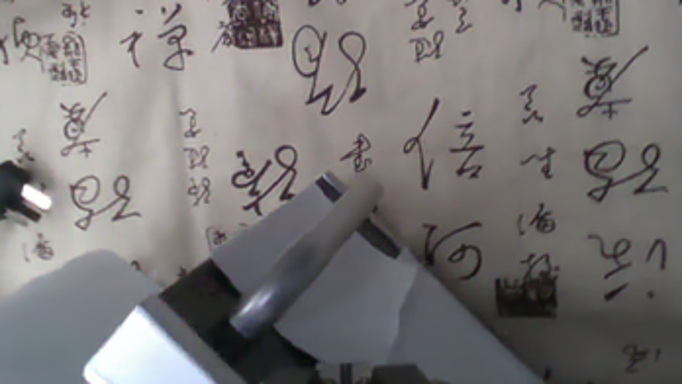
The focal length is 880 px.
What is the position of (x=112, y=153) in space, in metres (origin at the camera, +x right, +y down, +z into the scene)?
(-0.136, -0.023, 0.530)

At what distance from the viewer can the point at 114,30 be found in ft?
1.698

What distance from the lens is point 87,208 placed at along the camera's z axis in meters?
0.539

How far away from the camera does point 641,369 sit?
48.6 cm

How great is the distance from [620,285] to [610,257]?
0.016 metres

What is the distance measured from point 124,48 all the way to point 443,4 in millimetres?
189

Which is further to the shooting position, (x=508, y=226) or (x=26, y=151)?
(x=26, y=151)

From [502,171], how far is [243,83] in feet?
0.509

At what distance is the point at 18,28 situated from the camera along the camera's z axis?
530 mm

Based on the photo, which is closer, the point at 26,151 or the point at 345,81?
the point at 345,81

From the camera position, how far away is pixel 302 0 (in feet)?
1.615

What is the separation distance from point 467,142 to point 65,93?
240 millimetres

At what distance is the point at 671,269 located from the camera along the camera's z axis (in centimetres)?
47.5

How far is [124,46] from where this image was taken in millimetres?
518

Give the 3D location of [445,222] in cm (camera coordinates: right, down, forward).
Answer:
(5.9, 1.7, 49.5)

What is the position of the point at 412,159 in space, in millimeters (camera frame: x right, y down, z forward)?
(40, -18, 495)

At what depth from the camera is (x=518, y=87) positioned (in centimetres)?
47.8

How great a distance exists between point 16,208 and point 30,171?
0.024 m

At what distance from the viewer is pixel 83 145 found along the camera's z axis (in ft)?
1.749

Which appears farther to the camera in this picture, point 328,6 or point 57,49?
point 57,49

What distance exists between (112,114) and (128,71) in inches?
1.09
